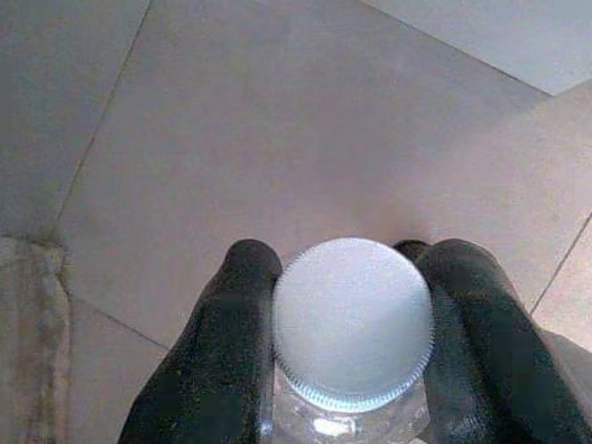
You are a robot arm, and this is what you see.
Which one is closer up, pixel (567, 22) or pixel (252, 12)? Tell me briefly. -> The nearer one is pixel (567, 22).
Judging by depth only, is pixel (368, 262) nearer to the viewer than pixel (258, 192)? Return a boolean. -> true
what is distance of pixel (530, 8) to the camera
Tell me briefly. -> Around 436 millimetres.
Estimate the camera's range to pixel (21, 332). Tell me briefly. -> It's about 718 millimetres away.
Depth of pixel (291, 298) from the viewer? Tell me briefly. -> Roughly 84 millimetres.
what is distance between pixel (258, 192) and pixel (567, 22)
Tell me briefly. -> Looks like 377 millimetres.
